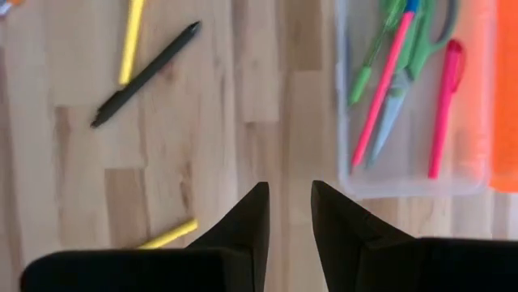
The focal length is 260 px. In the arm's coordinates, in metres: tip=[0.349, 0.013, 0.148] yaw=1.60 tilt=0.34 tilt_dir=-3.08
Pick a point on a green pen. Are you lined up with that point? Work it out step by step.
Green pen: at (357, 92)
Where the gripper would land: (275, 162)
Error right in the image: about 0.076 m
Error up in the image: about 0.067 m
Image right, in the arm's axes = (cos(yaw), sin(yaw)) = (cos(1.60), sin(1.60)) = (-0.029, 1.000)
Image up, in the arm's axes = (-sin(yaw), cos(yaw)) = (-1.000, -0.029)
Move = error right * image right + error up * image up = 0.076 * (-0.029, 1.000) + 0.067 * (-1.000, -0.029) = (-0.069, 0.074) m
New position = tip + move = (0.349, 0.013) + (-0.069, 0.074) = (0.280, 0.087) m
Distance to move = sqrt((-0.069)^2 + 0.074^2) = 0.101 m
Lined up (within 0.02 m)? 0.101 >= 0.02, so no
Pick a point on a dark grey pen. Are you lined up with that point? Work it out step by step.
Dark grey pen: at (121, 96)
Where the gripper would land: (275, 162)
Error right in the image: about -0.148 m
Error up in the image: about 0.063 m
Image right, in the arm's axes = (cos(yaw), sin(yaw)) = (cos(1.60), sin(1.60)) = (-0.029, 1.000)
Image up, in the arm's axes = (-sin(yaw), cos(yaw)) = (-1.000, -0.029)
Move = error right * image right + error up * image up = -0.148 * (-0.029, 1.000) + 0.063 * (-1.000, -0.029) = (-0.059, -0.150) m
New position = tip + move = (0.349, 0.013) + (-0.059, -0.150) = (0.290, -0.137) m
Distance to move = sqrt((-0.059)^2 + (-0.150)^2) = 0.161 m
Lined up (within 0.02 m)? 0.161 >= 0.02, so no
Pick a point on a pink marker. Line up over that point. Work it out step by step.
Pink marker: at (454, 61)
Where the gripper would land: (275, 162)
Error right in the image: about 0.168 m
Error up in the image: about 0.097 m
Image right, in the arm's axes = (cos(yaw), sin(yaw)) = (cos(1.60), sin(1.60)) = (-0.029, 1.000)
Image up, in the arm's axes = (-sin(yaw), cos(yaw)) = (-1.000, -0.029)
Move = error right * image right + error up * image up = 0.168 * (-0.029, 1.000) + 0.097 * (-1.000, -0.029) = (-0.102, 0.165) m
New position = tip + move = (0.349, 0.013) + (-0.102, 0.165) = (0.247, 0.178) m
Distance to move = sqrt((-0.102)^2 + 0.165^2) = 0.194 m
Lined up to begin with (within 0.02 m)? 0.194 >= 0.02, so no
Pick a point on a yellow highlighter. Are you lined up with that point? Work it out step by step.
Yellow highlighter: at (132, 43)
Where the gripper would land: (275, 162)
Error right in the image: about -0.137 m
Error up in the image: about 0.113 m
Image right, in the arm's axes = (cos(yaw), sin(yaw)) = (cos(1.60), sin(1.60)) = (-0.029, 1.000)
Image up, in the arm's axes = (-sin(yaw), cos(yaw)) = (-1.000, -0.029)
Move = error right * image right + error up * image up = -0.137 * (-0.029, 1.000) + 0.113 * (-1.000, -0.029) = (-0.109, -0.140) m
New position = tip + move = (0.349, 0.013) + (-0.109, -0.140) = (0.240, -0.127) m
Distance to move = sqrt((-0.109)^2 + (-0.140)^2) = 0.177 m
Lined up (within 0.02 m)? 0.177 >= 0.02, so no
